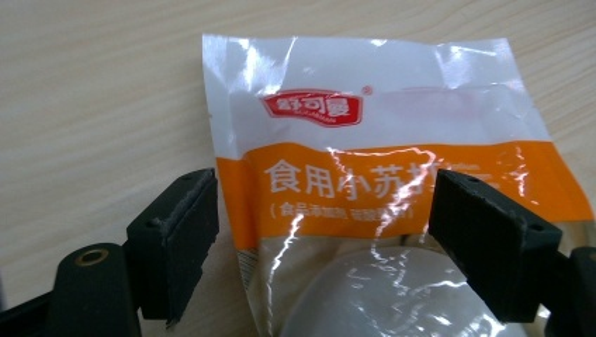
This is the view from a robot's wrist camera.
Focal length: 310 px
Along the camera's viewing axis, the surface at (x=176, y=311) is 6.9cm out.
The depth of the surface at (x=286, y=207) is 9.8cm.
Checking the orange-and-white pouch at (x=380, y=174) against the surface at (x=539, y=37), the farther from the camera turns out to be the surface at (x=539, y=37).
The camera sees the surface at (x=148, y=127) at a depth of 14.0cm.
